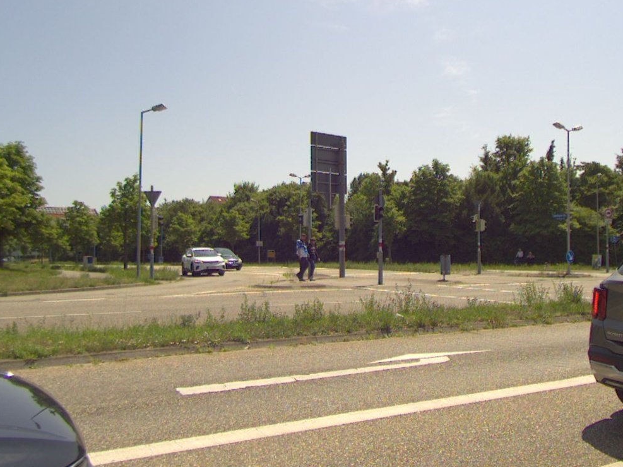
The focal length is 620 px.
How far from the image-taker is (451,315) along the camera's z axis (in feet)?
36.4

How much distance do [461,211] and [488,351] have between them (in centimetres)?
5419

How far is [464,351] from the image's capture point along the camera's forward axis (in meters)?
8.42

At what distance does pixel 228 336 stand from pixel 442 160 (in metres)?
56.5

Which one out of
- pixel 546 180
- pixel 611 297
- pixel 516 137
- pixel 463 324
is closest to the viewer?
pixel 611 297

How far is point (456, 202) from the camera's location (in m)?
62.6

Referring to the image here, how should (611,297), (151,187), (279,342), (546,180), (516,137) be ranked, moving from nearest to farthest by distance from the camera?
(611,297), (279,342), (151,187), (546,180), (516,137)

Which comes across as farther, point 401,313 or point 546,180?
point 546,180

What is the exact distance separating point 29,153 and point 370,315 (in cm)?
3452

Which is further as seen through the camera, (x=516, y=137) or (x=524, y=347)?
(x=516, y=137)

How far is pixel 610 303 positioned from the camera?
5.05 meters

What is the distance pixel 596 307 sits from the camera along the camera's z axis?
5195mm

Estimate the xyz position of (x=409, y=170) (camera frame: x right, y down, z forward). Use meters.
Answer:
(10.06, -6.22, 63.54)

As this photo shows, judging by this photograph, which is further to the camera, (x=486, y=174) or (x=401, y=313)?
(x=486, y=174)

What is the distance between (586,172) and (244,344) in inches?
2408

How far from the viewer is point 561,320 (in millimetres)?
11874

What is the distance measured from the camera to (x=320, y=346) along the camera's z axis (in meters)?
8.72

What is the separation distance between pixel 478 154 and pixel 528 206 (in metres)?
11.8

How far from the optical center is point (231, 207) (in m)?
75.3

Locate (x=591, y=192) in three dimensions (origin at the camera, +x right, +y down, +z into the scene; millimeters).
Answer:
(27578, -3936, 61823)

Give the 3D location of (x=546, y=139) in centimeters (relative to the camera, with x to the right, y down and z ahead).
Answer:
(2562, -986, 6809)

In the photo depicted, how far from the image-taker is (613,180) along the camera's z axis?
65.7 m

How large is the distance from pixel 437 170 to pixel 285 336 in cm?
5558
